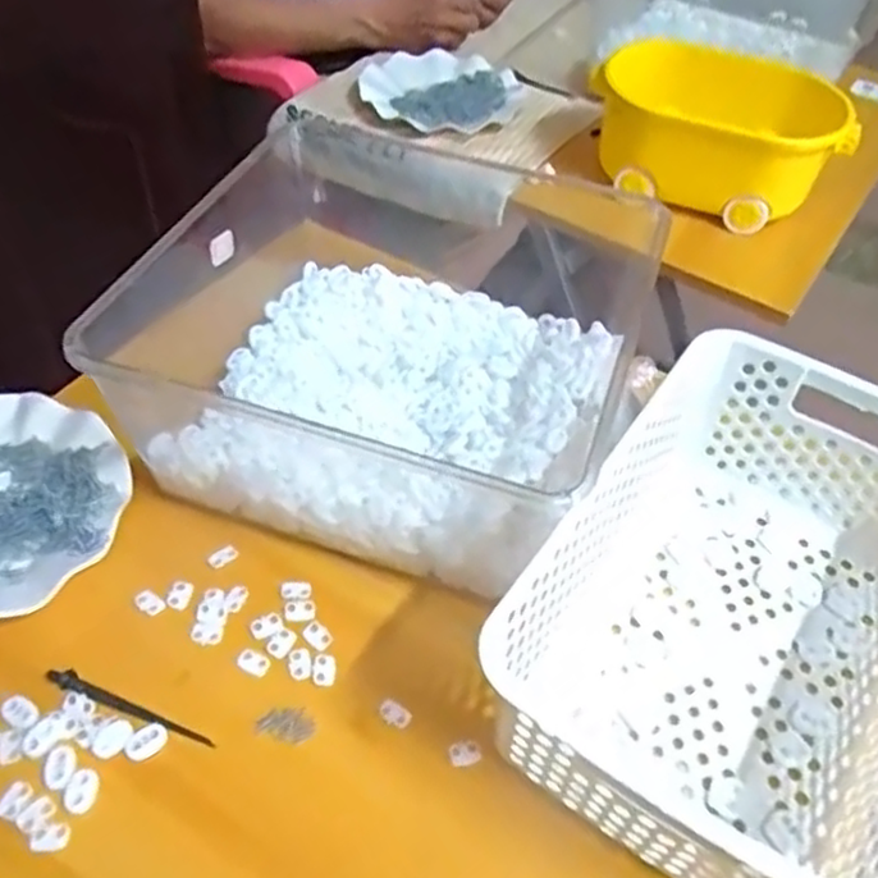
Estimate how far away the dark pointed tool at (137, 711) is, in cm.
46.6
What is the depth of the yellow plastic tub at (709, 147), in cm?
83.9
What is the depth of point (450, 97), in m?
0.960
